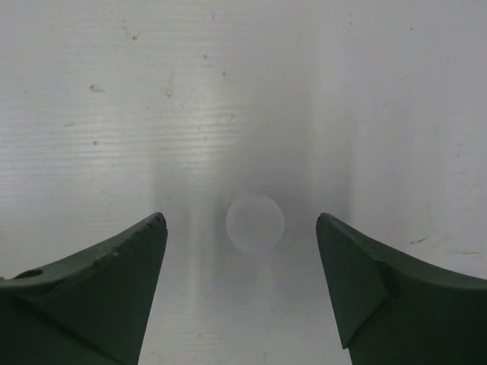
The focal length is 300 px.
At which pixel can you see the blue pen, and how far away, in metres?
I can't tell, because I don't see any blue pen.
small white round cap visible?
yes
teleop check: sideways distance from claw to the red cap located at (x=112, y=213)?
I don't see a red cap.
